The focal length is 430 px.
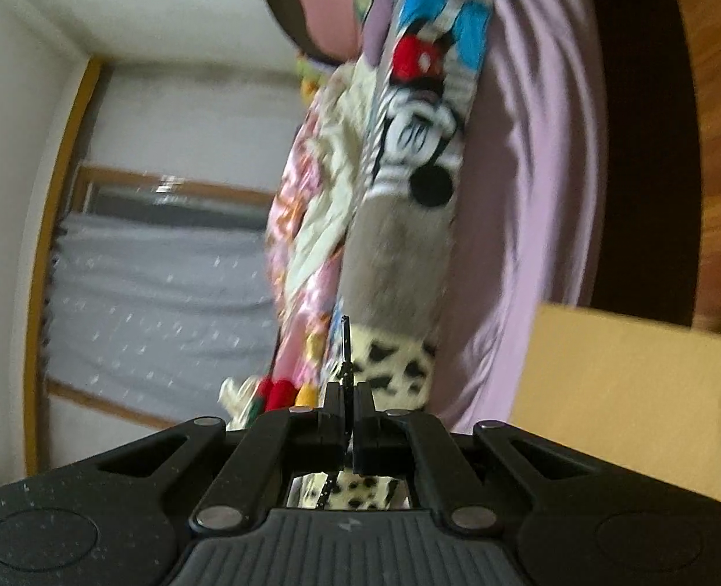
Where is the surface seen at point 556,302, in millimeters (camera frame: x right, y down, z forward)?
(237, 11, 486)

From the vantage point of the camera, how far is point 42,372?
2313 mm

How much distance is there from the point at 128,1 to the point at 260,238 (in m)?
1.500

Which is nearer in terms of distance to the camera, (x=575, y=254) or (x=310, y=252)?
(x=575, y=254)

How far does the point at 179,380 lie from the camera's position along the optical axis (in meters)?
2.367

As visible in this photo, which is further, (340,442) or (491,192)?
(491,192)

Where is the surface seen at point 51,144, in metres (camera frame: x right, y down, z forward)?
(-1.959, -0.947, 2.118)

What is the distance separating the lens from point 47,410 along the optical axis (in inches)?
92.41

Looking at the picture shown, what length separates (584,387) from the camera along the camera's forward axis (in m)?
0.315

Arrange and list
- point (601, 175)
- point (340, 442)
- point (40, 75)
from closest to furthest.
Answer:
point (340, 442), point (601, 175), point (40, 75)

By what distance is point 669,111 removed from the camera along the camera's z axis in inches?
20.42

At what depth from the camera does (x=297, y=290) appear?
1435mm

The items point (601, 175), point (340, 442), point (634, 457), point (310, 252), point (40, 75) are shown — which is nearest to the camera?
point (340, 442)

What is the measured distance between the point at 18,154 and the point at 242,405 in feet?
7.385

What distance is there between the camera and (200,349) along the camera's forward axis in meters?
2.361

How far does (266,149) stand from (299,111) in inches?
12.20

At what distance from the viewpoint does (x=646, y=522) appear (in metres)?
0.047

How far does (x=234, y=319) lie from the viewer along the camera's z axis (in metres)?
2.357

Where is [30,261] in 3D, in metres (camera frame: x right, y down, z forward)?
(-2.061, -0.192, 2.129)

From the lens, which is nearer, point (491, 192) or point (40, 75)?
point (491, 192)

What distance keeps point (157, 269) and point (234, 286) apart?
0.490 metres

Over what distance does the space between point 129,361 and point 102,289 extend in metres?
0.480

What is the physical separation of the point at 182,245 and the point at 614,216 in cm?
224.3
